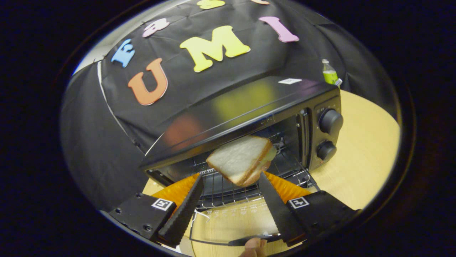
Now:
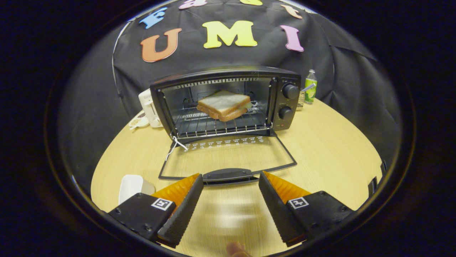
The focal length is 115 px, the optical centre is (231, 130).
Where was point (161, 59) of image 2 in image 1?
[159, 99]
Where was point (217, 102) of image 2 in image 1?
[229, 160]
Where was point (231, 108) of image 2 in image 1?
[248, 169]
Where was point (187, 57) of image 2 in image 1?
[184, 88]
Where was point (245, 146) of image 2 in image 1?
hidden
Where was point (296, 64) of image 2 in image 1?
[301, 56]
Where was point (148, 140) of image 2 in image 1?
hidden
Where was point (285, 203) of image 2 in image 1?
on the gripper
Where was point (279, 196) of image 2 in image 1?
on the gripper
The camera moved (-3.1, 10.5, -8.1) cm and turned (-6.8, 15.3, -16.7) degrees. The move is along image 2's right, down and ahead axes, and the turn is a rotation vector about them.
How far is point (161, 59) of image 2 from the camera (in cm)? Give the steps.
Match in image 1: (159, 99)
Lens distortion: too large to triangulate
Depth by eye ≈ 48.0 cm
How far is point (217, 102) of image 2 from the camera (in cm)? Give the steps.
Match in image 1: (229, 160)
Lens distortion: too large to triangulate
Depth by eye ≈ 27.6 cm
